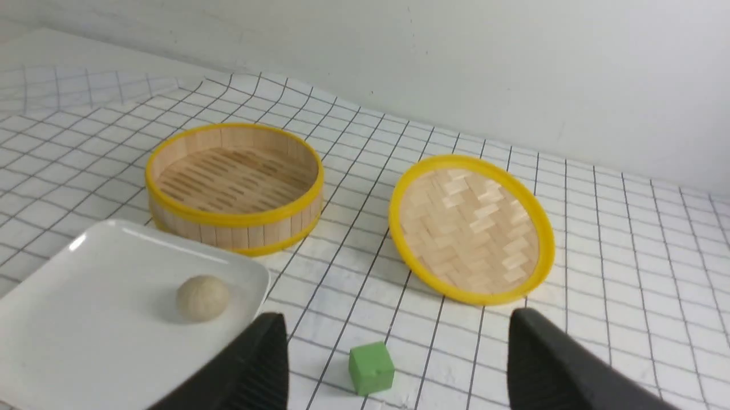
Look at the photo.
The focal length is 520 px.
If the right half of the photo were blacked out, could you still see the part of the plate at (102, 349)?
Yes
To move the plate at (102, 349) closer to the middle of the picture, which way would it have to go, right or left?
Right
